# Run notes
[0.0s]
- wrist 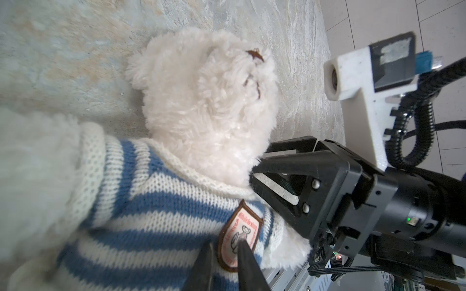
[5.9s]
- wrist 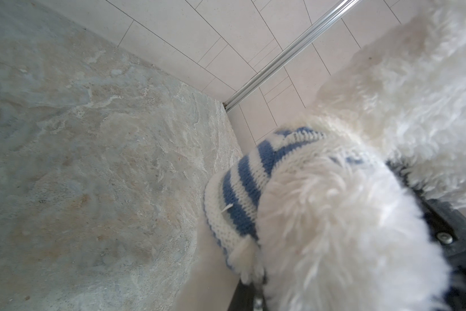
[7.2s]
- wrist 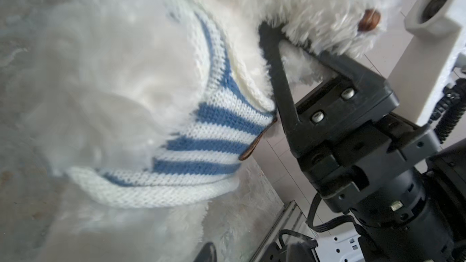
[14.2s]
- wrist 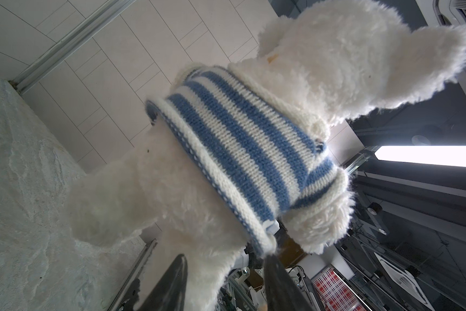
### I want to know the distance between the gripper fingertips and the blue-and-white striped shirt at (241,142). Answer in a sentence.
The blue-and-white striped shirt at (241,142) is 5.9 cm away.

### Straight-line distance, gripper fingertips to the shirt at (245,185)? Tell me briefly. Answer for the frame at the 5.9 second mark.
Something like 4.2 cm.

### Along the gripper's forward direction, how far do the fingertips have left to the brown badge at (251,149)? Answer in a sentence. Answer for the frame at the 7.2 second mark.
That'd be 7.3 cm.

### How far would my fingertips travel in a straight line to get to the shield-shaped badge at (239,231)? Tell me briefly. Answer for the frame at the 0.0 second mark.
1.6 cm in a straight line.

